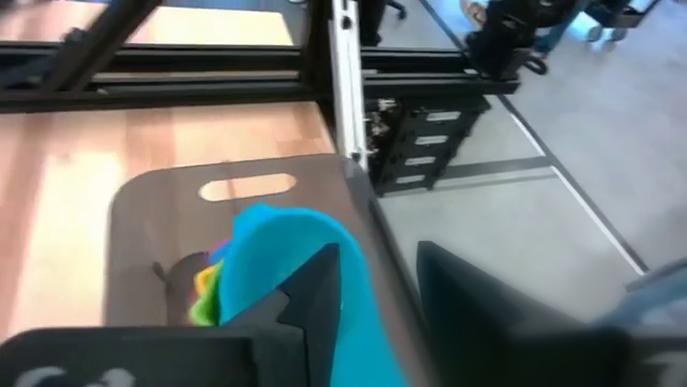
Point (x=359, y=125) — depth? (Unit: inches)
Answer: approximately 12.2 inches
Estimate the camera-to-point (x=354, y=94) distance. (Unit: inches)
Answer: approximately 12.1 inches
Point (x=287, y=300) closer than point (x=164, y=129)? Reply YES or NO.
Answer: YES
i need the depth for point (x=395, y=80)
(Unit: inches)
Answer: approximately 15.5 inches
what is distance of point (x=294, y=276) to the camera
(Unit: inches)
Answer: approximately 3.1 inches
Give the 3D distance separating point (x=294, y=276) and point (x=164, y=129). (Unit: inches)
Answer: approximately 11.2 inches
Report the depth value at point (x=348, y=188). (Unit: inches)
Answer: approximately 12.1 inches
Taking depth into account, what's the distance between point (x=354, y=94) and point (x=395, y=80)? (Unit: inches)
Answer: approximately 4.2 inches
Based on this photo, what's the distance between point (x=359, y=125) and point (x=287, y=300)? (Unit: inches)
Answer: approximately 10.2 inches
